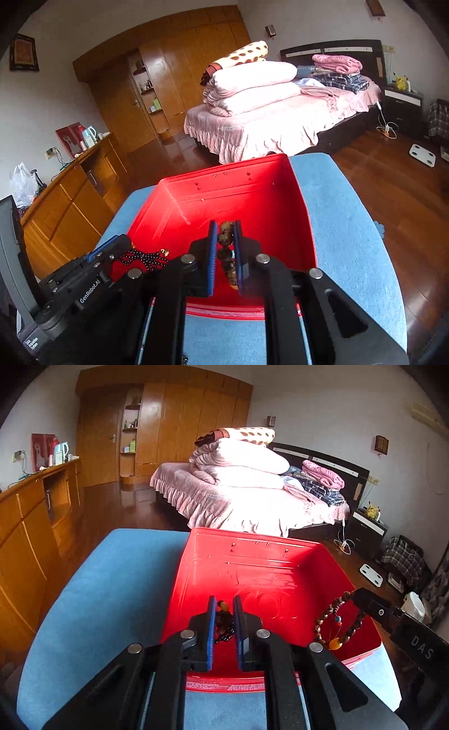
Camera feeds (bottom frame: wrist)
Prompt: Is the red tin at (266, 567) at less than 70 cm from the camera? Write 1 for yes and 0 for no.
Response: 1

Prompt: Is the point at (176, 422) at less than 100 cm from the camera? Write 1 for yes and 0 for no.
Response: 0

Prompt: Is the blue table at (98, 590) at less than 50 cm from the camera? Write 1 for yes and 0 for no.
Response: 1

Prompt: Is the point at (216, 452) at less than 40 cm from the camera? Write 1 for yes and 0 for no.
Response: 0

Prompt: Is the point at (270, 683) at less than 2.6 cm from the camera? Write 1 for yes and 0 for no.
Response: 0

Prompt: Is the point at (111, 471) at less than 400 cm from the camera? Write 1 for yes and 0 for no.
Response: 1

